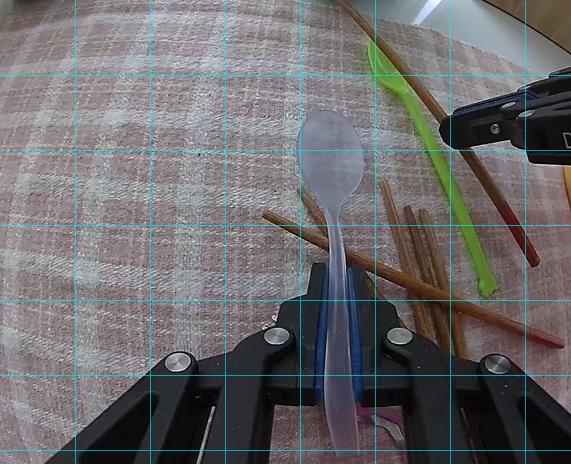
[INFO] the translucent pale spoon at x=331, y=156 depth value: 15.0 cm
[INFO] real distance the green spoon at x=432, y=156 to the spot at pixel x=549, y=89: 7.8 cm
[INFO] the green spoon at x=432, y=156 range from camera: 16.1 cm
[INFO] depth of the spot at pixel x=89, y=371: 11.4 cm
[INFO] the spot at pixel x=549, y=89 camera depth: 10.6 cm
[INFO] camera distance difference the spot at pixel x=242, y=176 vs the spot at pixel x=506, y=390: 9.3 cm
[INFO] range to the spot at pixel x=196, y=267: 13.3 cm
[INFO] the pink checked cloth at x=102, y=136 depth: 13.6 cm
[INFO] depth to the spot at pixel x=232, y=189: 14.3 cm
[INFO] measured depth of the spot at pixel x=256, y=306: 13.4 cm
